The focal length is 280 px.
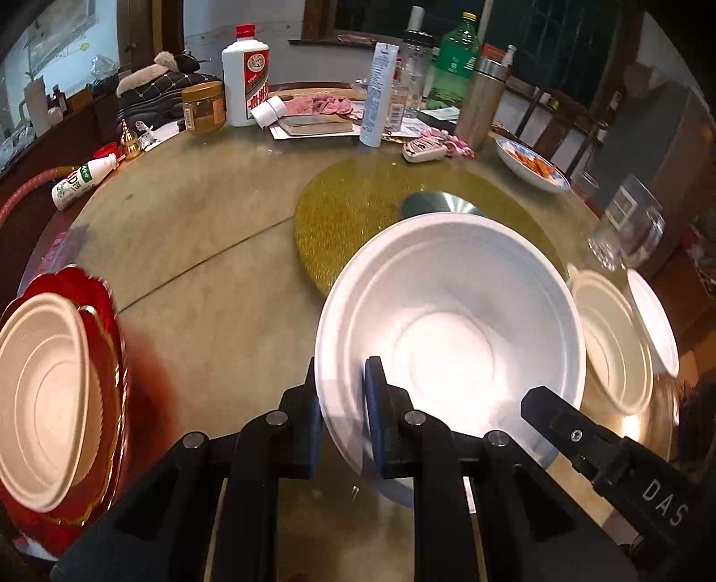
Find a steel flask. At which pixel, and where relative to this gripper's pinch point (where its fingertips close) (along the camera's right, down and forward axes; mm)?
(481, 101), offset (239, -370, 222)

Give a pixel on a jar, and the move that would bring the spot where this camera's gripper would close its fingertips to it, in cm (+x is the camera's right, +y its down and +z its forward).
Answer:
(204, 108), offset (-21.9, -32.5, 18.8)

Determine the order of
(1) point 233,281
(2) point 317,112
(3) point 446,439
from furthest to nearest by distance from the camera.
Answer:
(2) point 317,112 → (1) point 233,281 → (3) point 446,439

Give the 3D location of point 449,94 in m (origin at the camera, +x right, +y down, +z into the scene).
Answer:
(0.265, -0.504, 0.528)

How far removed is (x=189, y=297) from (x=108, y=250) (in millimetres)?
151

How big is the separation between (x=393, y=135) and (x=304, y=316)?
1.156 feet

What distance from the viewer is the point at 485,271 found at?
0.139 metres

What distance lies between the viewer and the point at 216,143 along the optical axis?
37.6 cm

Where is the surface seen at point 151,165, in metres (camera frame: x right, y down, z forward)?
(-0.313, -0.207, 0.331)

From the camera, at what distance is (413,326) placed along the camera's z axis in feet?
0.478

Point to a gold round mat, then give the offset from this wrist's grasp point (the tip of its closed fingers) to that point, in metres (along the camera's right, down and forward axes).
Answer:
[349, 215], offset (0.005, -0.112, 0.135)

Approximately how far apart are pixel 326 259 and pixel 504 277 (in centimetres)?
14.3

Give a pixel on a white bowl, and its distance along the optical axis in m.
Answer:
[452, 331], 0.146 m

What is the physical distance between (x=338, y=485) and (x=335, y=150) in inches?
15.73

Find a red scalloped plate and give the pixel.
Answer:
[105, 323]

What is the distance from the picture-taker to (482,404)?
126 mm

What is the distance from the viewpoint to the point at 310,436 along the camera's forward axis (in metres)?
0.075

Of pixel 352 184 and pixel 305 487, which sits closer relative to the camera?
pixel 305 487

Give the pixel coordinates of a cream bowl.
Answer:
(43, 394)

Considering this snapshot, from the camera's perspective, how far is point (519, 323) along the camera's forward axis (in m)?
0.131

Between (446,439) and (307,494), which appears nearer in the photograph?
(446,439)

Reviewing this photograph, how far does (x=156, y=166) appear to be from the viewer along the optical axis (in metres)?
0.330

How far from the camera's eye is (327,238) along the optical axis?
9.61 inches
